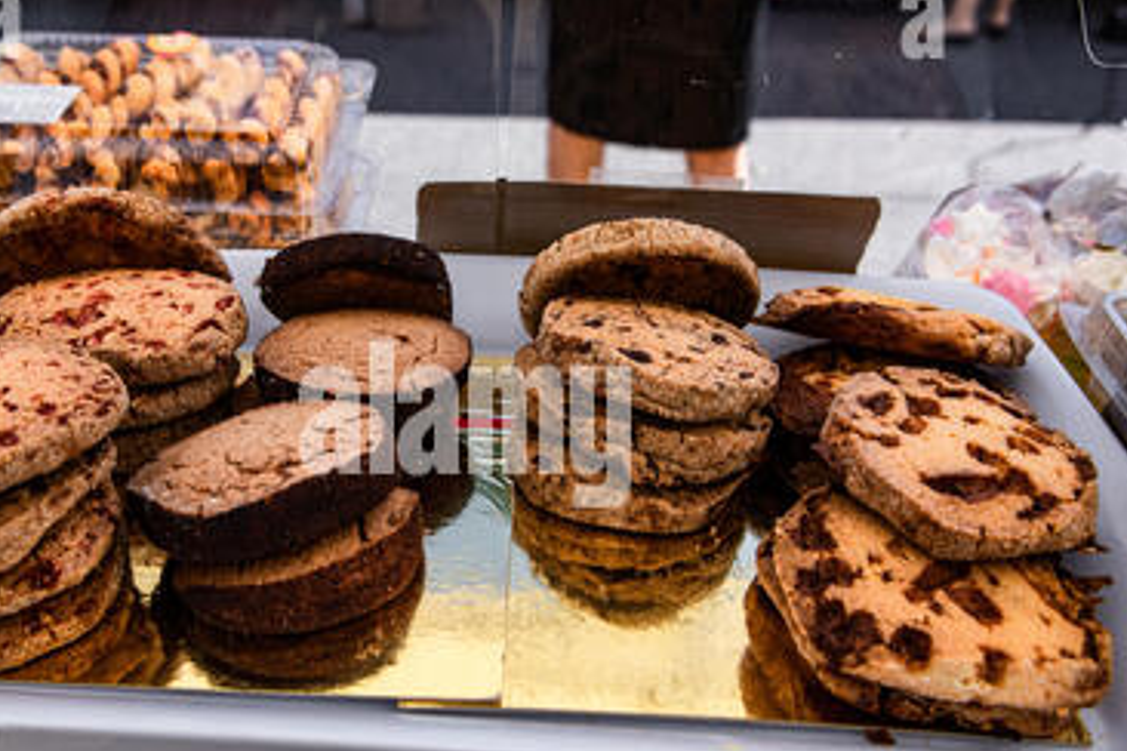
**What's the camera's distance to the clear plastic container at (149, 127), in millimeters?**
655 mm

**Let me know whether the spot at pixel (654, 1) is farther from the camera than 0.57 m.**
yep

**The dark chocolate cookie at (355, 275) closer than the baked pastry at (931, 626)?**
nope

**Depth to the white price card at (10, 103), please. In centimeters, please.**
66.8 cm

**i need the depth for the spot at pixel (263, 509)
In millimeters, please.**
465 mm

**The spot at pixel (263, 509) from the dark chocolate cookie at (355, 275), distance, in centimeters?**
15.2 cm

